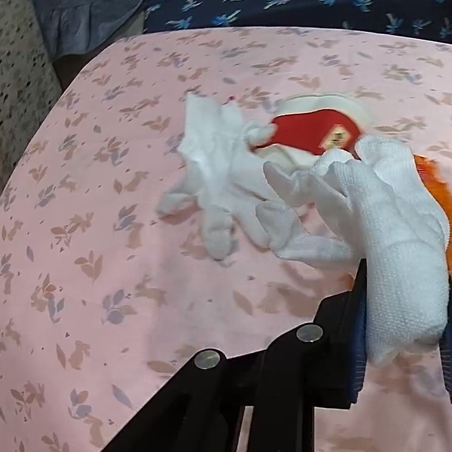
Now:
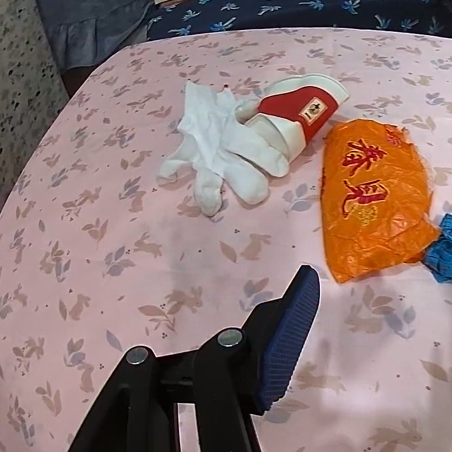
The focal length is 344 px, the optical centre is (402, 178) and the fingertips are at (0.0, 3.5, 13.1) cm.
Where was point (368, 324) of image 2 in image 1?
[400, 384]
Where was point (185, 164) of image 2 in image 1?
[189, 197]
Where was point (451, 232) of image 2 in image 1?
out of view
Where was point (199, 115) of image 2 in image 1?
[202, 134]
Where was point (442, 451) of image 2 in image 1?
out of view
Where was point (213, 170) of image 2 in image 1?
[221, 206]
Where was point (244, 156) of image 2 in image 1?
[258, 194]
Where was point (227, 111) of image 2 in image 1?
[234, 131]
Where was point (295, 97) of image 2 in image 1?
[313, 122]
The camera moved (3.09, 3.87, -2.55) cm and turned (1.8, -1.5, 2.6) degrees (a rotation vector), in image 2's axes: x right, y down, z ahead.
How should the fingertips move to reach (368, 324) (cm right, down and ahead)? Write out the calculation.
Same point in image 1: (400, 384)
Lens distortion: too large to triangulate
Depth: about 20.4 cm
Right of the camera: about -2.2 cm
Down from the camera: about 9.3 cm
Offset = (right, down, depth) - fingertips = (-2.2, 9.3, 20.4) - (0.0, 3.5, 13.1) = (-2.2, 5.8, 7.3) cm
Would closing now pinch that exact spot? no
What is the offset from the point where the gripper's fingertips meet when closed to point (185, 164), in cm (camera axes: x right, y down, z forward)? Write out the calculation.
Same point in image 1: (189, 197)
Lens distortion: too large to triangulate
Depth: about 24.0 cm
Right of the camera: about -17.7 cm
Down from the camera: about -1.2 cm
Offset = (right, down, depth) - fingertips = (-17.7, -1.2, 24.0) - (0.0, 3.5, 13.1) = (-17.7, -4.7, 10.9) cm
Would closing now pinch that exact spot? no
